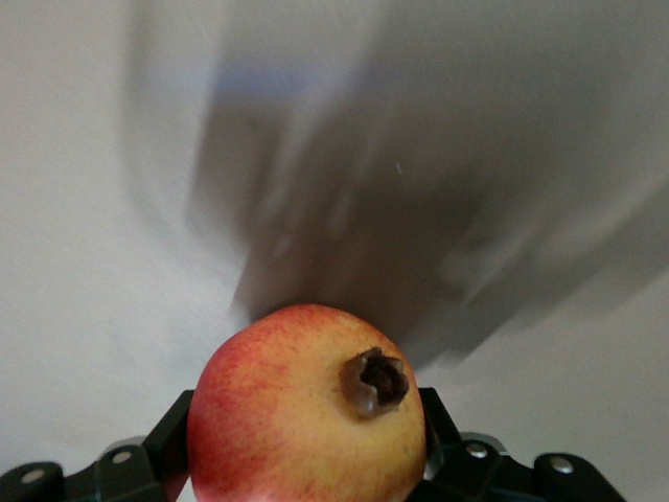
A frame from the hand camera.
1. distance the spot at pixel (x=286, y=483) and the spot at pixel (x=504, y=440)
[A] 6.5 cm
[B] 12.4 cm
B
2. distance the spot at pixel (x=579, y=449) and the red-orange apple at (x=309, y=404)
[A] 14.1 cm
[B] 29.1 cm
A
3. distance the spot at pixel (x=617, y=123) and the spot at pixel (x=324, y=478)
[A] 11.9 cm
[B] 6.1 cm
A
